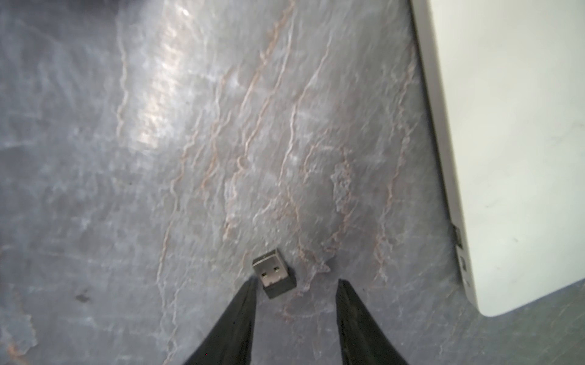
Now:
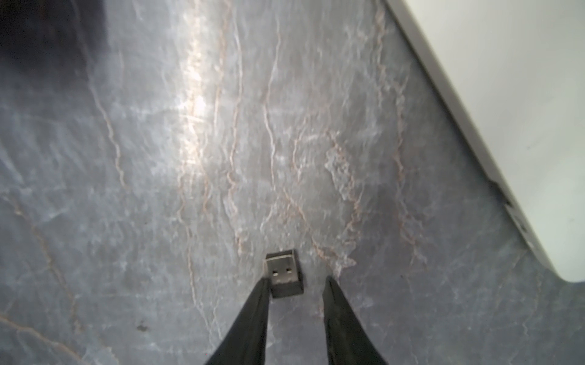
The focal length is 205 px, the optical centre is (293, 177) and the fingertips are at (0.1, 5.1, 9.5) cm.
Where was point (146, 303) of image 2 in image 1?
[98, 271]
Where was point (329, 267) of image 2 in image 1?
[305, 270]
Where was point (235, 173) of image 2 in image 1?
[246, 159]
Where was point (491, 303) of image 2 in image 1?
[423, 324]
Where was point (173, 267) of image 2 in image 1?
[146, 237]
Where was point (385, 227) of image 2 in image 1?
[364, 243]
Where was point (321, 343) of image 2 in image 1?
[277, 341]
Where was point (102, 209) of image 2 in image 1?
[81, 154]
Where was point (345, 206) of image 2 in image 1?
[336, 217]
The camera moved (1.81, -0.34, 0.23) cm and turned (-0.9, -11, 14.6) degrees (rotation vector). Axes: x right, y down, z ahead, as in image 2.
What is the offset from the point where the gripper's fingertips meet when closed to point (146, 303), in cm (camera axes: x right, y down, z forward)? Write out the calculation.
In image 1: (98, 271)
Lens distortion: small
Without the rotation = (98, 271) rotated by (0.9, 11, -14.6) degrees = (187, 290)
Shift in x = 187 - 146 = 41 px
Pixels from centre = 187 - 293 = -106 px
Depth = (focal length * move right - pixels from centre * move ahead) / shift = (205 * 1.81 - (-106) * 0.23) / 41 = (371.05 - (-24.38)) / 41 = 395.43 / 41 = 9.6 cm
Right of the camera ≈ -7.0 cm
Down from the camera ≈ 5.5 cm
Offset = (right, down, depth) - fingertips = (-7.0, 5.5, 9.6) - (0.1, 5.1, 9.5) = (-7.1, 0.4, 0.1) cm
Is that point where the fingertips would close? no
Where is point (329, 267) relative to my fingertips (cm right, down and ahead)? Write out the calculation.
In image 1: (305, 270)
Lens distortion: small
Without the rotation = (305, 270) rotated by (0.9, 11, -14.6) degrees = (369, 259)
Shift in x = 369 - 329 = 40 px
Pixels from centre = 369 - 293 = 76 px
Depth = (focal length * move right - pixels from centre * move ahead) / shift = (205 * 1.81 - 76 * 0.23) / 40 = (371.05 - 17.48) / 40 = 353.57 / 40 = 8.8 cm
Right of the camera ≈ 1.5 cm
Down from the camera ≈ 3.6 cm
Offset = (right, down, depth) - fingertips = (1.5, 3.6, 8.8) - (0.1, 5.1, 9.5) = (1.4, -1.5, -0.7) cm
Is that point where the fingertips would close? maybe
